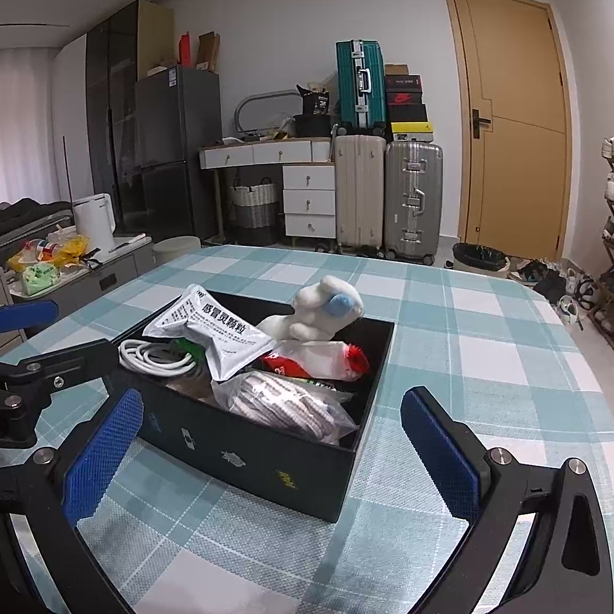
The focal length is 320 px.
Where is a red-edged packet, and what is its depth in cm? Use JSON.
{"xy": [332, 359], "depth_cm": 19.2}
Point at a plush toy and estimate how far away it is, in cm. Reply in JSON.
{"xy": [327, 306], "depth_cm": 19.7}
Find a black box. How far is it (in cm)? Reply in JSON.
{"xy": [395, 83], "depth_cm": 151.0}
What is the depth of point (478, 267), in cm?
99.3
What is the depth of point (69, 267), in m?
0.867
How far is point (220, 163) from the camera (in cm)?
205.8
